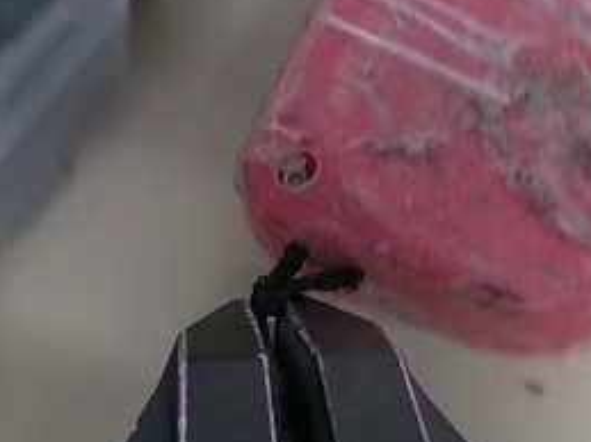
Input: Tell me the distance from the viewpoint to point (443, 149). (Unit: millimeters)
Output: 101 millimeters
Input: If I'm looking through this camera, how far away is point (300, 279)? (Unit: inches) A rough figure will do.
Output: 4 inches
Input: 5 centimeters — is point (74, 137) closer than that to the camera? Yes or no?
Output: no
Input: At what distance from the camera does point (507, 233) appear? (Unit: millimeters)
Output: 97 millimeters
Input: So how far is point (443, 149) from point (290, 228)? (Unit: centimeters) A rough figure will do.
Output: 2 centimeters
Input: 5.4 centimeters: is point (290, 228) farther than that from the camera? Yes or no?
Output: yes
